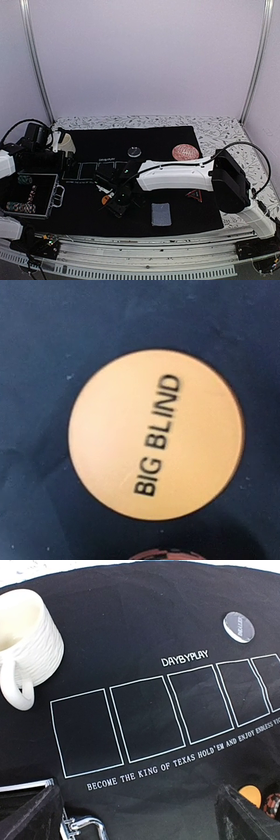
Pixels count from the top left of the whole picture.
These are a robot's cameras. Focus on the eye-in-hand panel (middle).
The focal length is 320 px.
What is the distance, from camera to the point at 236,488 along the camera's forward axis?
91mm

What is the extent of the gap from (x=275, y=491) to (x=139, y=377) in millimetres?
54

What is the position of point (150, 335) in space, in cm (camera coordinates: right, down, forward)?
(0.3, -2.4, 8.8)

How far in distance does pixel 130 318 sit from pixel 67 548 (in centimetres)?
7.3

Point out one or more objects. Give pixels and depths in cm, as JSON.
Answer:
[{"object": "orange disc", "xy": [156, 433], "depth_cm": 8.6}]

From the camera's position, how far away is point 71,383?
0.089 meters

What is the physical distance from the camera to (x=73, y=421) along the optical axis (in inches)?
3.41

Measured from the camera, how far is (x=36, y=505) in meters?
0.092

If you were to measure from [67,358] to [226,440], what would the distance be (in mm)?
51

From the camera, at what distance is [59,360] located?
0.089 m

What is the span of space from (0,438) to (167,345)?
0.188 ft

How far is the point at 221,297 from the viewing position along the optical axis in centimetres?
8.6

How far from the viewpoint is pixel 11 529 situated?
0.094 meters

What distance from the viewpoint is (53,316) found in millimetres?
88

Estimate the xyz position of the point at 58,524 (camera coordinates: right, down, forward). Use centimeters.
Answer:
(-2.6, 3.2, 9.3)
